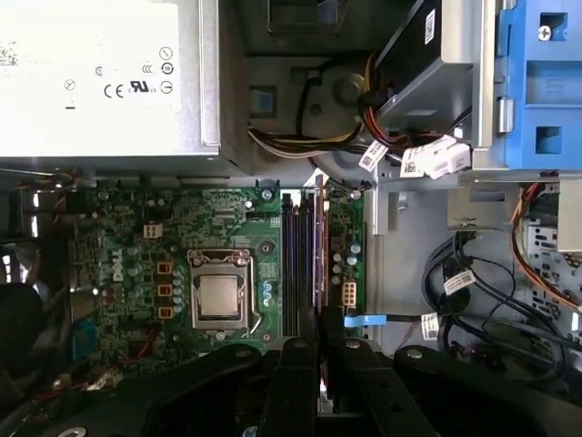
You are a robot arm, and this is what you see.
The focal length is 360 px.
Input: Do you know how wide the processor socket seen at [223, 279] is, in inches?
Output: Width-wise, the processor socket seen at [223, 279] comes in at 2.0 inches.
Input: How much distance separates the camera from the processor socket seen at [223, 279], in inches?
Output: The processor socket seen at [223, 279] sits 11.4 inches from the camera.
